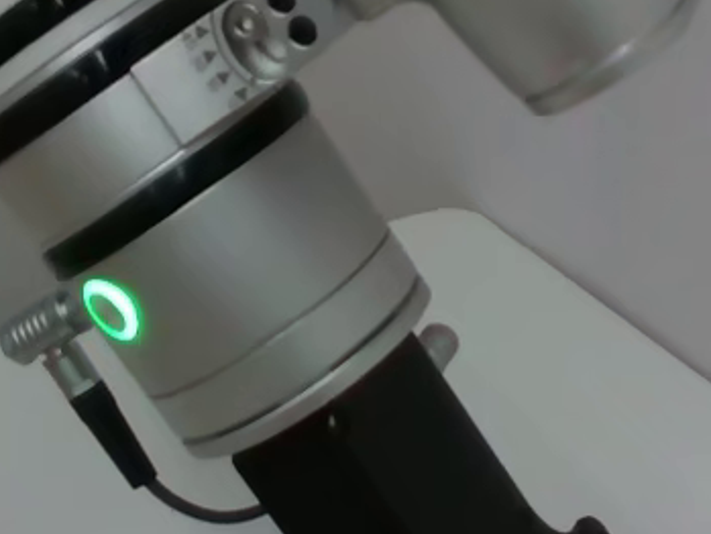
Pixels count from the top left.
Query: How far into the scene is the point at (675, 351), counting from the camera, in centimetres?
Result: 64.8cm.
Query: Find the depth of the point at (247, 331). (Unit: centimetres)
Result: 25.8cm.
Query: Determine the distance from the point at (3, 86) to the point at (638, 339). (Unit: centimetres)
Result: 47.8cm.
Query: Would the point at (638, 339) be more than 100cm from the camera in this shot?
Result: No.
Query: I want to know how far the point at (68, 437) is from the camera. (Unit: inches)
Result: 24.3in.
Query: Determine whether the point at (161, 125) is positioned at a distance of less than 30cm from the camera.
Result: Yes.
